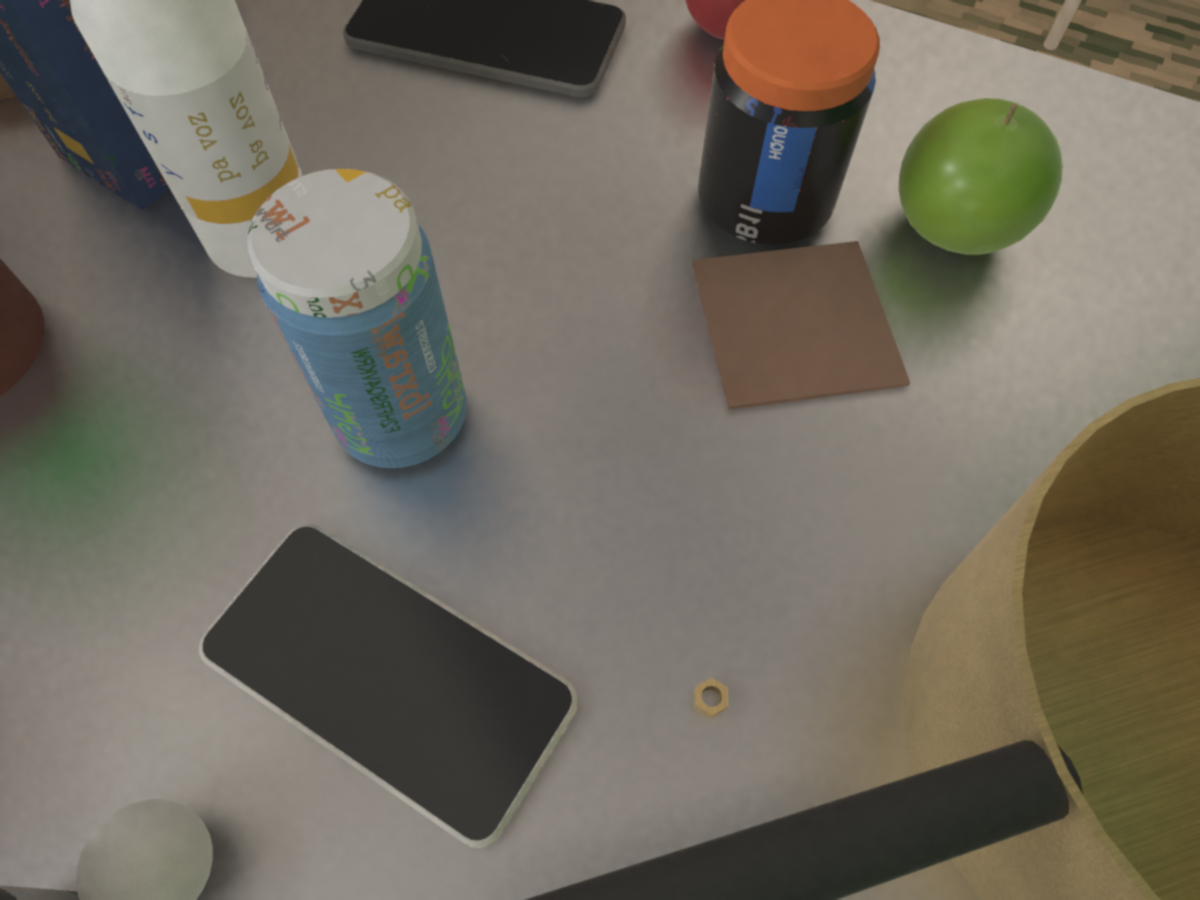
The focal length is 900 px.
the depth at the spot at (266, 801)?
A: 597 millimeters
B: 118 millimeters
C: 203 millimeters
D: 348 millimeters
D
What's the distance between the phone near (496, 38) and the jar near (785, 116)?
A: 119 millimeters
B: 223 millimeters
B
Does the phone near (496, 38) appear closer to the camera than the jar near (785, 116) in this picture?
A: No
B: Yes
A
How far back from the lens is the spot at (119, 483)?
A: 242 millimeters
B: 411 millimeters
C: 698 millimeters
B
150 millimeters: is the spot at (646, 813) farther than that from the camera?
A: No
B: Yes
B
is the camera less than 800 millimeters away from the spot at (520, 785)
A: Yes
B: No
A
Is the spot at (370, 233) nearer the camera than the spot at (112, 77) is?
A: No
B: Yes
B
